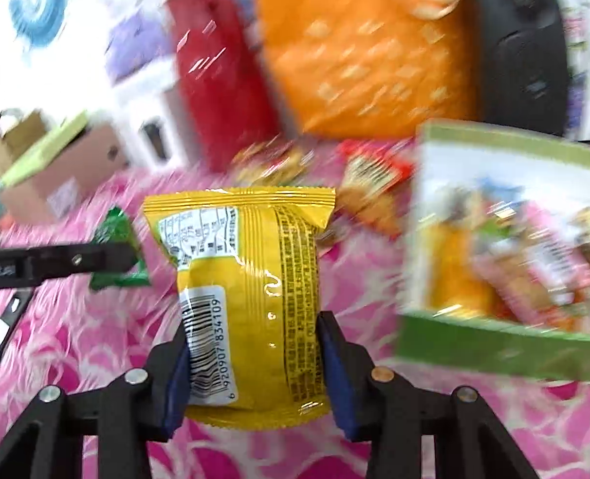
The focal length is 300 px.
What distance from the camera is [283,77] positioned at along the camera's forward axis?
0.327 meters

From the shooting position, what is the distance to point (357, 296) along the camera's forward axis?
0.232 meters

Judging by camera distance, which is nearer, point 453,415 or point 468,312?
point 453,415

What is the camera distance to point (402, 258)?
0.249 metres

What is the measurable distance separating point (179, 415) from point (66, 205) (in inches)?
23.66

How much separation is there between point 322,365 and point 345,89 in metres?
0.321

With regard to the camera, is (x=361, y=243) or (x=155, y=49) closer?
(x=361, y=243)

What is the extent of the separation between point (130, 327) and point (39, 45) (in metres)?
0.749

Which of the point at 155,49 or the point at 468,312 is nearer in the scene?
the point at 468,312

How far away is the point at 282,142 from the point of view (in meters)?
0.407

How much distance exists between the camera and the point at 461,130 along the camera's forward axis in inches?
9.40

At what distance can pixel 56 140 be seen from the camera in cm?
44.2

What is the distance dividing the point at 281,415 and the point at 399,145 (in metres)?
0.355

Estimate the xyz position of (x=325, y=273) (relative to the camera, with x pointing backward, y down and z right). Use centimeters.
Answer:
(-25.1, 2.8, 2.6)

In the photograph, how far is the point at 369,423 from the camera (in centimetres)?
6.8

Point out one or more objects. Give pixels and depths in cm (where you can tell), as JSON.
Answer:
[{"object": "green box", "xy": [528, 341]}, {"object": "yellow packet", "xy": [251, 307], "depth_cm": 10.6}]

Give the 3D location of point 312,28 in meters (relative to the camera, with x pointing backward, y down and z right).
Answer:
(-0.284, -0.243, 0.028)

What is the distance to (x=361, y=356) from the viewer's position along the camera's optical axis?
0.094 m
